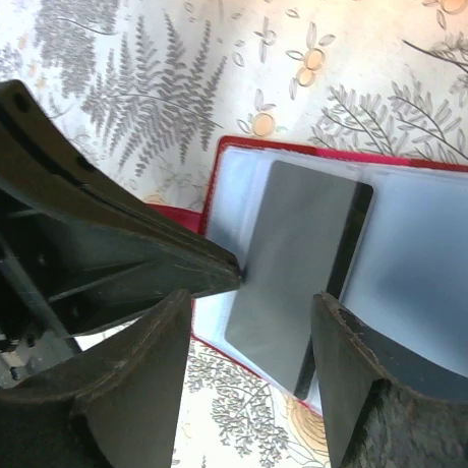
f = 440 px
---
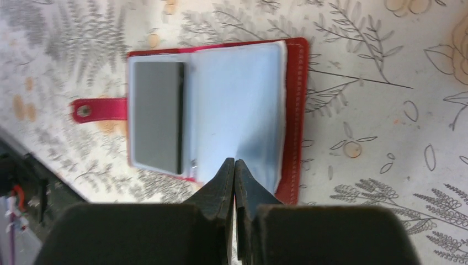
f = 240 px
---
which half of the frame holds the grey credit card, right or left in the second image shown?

left

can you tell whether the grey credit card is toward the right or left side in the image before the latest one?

right

